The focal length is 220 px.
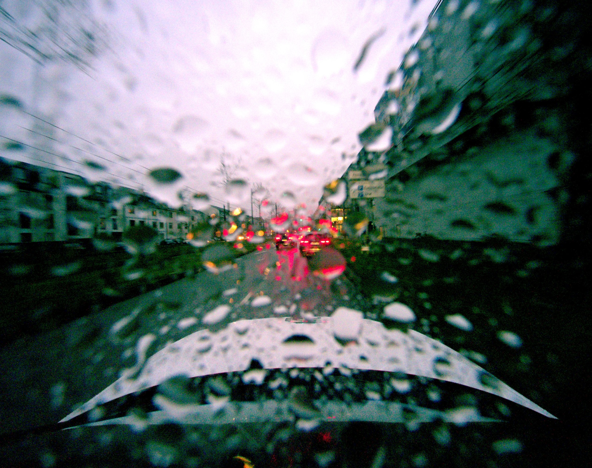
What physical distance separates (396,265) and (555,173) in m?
12.8

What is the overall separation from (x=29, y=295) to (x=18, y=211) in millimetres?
39769

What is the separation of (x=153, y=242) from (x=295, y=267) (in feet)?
121

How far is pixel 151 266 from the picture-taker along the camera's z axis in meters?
9.93

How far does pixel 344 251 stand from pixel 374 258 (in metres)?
4.04

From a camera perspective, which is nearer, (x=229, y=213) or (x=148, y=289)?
(x=148, y=289)

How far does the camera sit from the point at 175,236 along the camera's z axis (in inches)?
2580

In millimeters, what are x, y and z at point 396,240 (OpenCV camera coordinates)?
(5239, 433, 11991)

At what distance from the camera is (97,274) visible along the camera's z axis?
27.9 ft

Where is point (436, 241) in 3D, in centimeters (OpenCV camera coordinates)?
(1379, 87, 2239)

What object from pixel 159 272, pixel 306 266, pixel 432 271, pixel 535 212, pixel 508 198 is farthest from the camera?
pixel 508 198

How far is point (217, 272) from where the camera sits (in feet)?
30.0

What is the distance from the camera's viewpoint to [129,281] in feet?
21.9

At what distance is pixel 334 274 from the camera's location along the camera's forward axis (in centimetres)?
1225

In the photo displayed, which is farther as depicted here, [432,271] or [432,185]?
[432,185]

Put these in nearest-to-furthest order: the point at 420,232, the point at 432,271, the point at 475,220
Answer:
the point at 432,271
the point at 475,220
the point at 420,232

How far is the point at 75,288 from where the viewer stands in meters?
6.09

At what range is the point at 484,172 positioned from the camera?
1761 centimetres

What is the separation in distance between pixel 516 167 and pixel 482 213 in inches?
159

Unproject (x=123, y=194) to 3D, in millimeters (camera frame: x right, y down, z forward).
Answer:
(-38634, -8288, 48491)

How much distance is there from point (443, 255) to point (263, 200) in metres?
24.8

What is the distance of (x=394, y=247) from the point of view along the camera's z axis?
50.8 feet

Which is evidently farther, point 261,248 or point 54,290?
point 261,248
